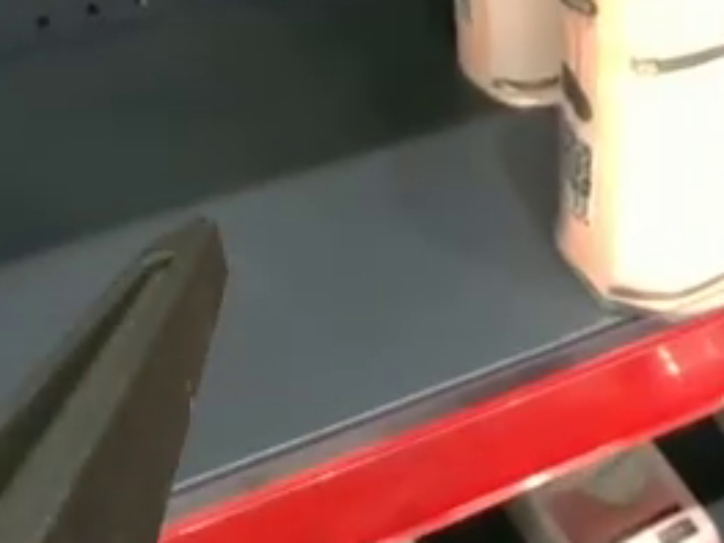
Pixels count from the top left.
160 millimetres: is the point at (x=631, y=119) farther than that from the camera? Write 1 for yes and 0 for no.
1
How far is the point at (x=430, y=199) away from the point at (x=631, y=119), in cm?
Approx. 13.5 centimetres
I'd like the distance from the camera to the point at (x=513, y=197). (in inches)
Approx. 14.4 inches
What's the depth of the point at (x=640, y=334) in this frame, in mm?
Approx. 305 millimetres
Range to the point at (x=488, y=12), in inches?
Approx. 14.5 inches
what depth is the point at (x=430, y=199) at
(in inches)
Approx. 14.5 inches
